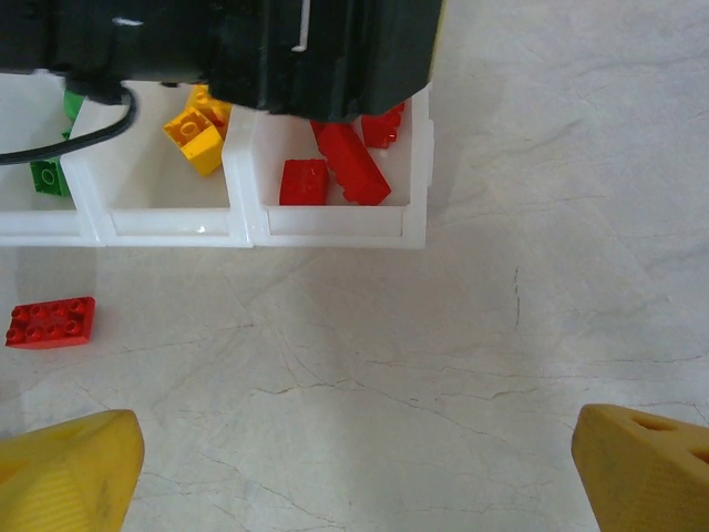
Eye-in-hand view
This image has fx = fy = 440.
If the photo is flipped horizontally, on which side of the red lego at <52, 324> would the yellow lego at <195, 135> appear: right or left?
Left
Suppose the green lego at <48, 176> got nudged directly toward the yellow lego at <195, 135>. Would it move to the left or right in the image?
Right
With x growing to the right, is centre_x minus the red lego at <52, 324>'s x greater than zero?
Yes
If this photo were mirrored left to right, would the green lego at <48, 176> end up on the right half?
Yes
